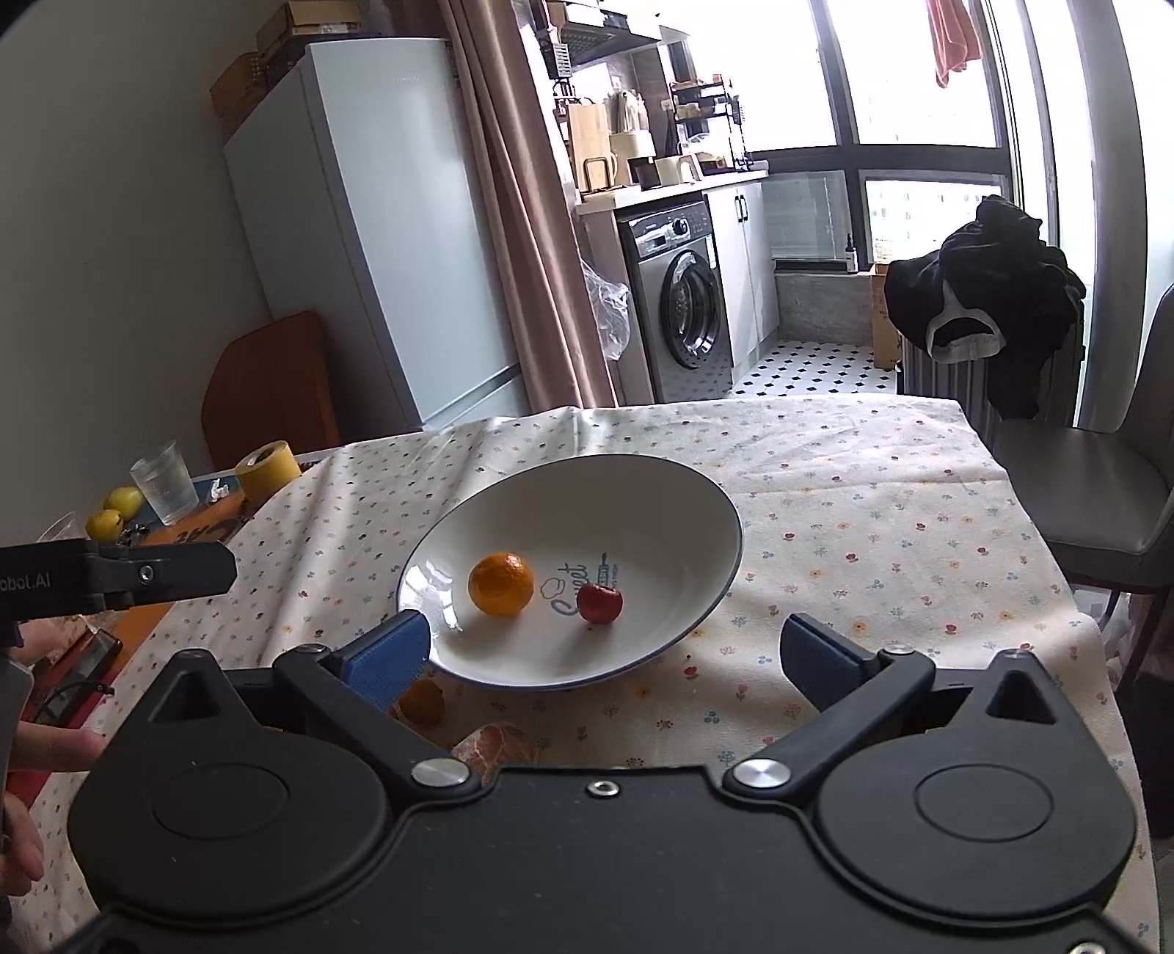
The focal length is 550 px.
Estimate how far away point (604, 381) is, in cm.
145.9
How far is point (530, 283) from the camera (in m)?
1.238
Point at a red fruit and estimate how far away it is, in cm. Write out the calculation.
Location: (601, 604)
Endpoints: (577, 600), (621, 609)
Size in pixels = √((621 − 577)² + (609 − 600)²) = 45 px
Physical size ≈ 2.5 cm
Distance from the camera = focal length × physical size ÷ size in pixels = 550 × 2.5 ÷ 45 = 30.6 cm
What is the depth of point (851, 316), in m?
2.418
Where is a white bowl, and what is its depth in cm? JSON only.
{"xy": [650, 528], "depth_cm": 35.9}
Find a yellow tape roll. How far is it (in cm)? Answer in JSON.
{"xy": [271, 465], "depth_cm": 55.8}
